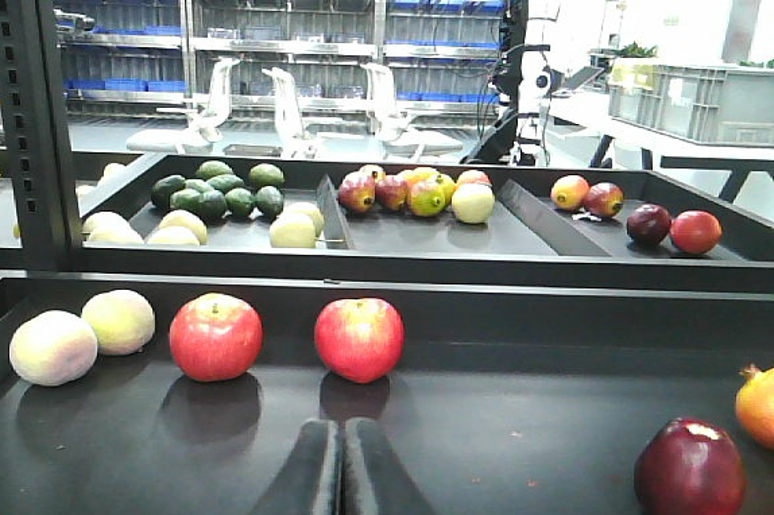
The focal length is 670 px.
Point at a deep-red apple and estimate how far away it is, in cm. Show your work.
Position in the image: (359, 330)
Endpoints: (314, 341), (403, 341)
Span in pixels = 403 - 314 = 89 px
Actual span ≈ 9.7 cm
Depth = focal length × actual span / span in pixels = 670 × 9.7 / 89 = 73.0 cm
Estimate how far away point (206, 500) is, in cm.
54.2
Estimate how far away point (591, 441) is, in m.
0.640
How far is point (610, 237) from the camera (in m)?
1.280
